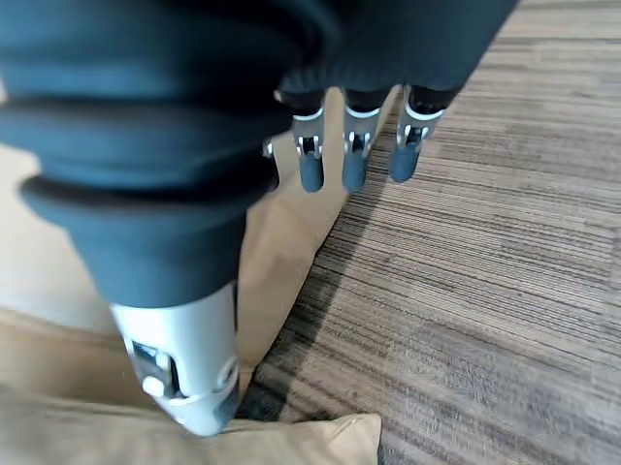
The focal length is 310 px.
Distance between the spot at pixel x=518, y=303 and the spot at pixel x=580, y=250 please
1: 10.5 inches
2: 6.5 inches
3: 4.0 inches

3: 4.0 inches

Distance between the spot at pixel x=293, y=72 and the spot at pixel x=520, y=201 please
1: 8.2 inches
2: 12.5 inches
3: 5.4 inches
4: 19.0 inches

4: 19.0 inches

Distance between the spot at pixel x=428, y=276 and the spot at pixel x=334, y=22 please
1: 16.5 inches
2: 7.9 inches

1: 16.5 inches

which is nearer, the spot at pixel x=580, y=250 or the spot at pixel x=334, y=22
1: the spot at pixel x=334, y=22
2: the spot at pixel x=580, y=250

1: the spot at pixel x=334, y=22

